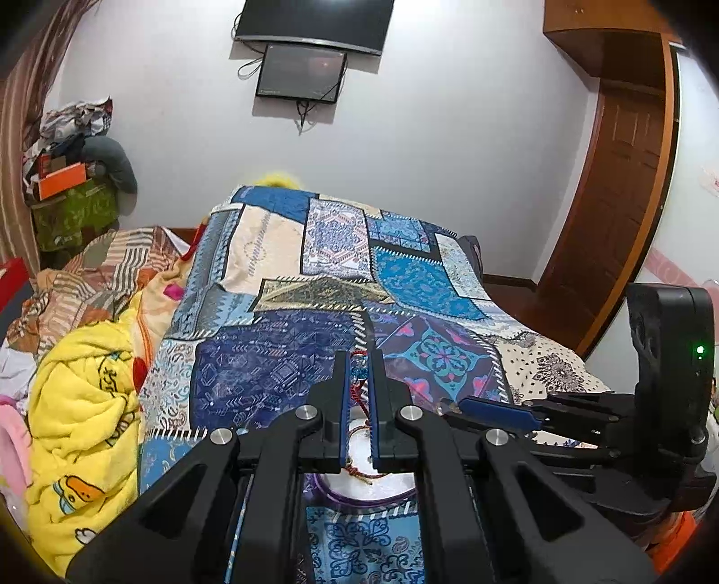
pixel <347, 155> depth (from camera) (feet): 4
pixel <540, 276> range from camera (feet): 6
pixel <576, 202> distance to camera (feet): 5
